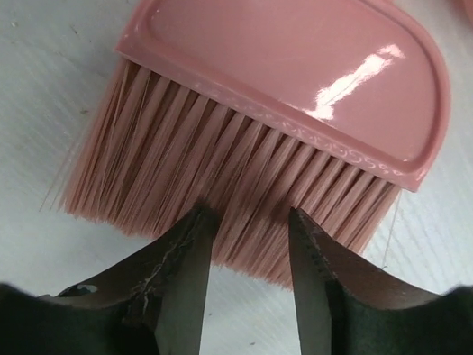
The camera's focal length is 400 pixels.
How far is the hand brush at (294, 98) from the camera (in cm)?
14.1
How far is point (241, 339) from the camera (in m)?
0.189
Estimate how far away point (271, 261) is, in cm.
16.4
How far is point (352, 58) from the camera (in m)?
0.136
